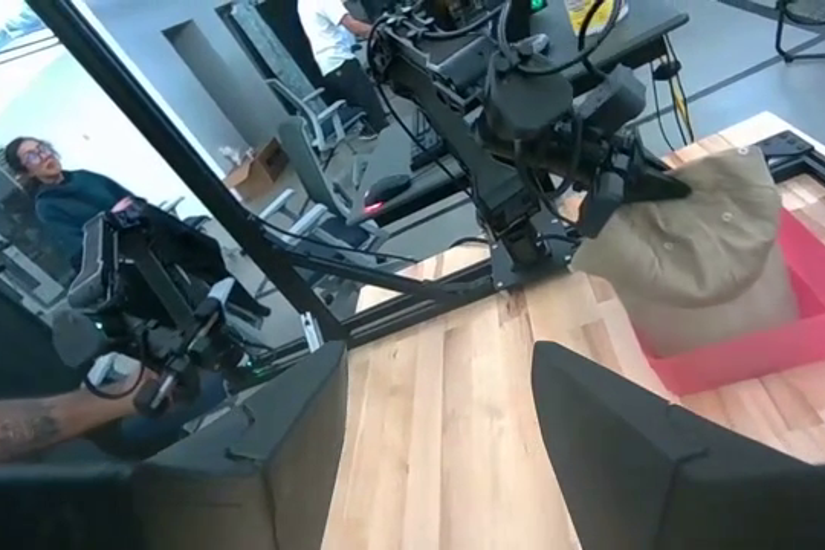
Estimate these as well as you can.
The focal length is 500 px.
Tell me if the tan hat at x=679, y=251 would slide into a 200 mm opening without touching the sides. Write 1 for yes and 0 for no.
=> 1
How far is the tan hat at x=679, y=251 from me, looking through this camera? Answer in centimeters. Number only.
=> 49.8
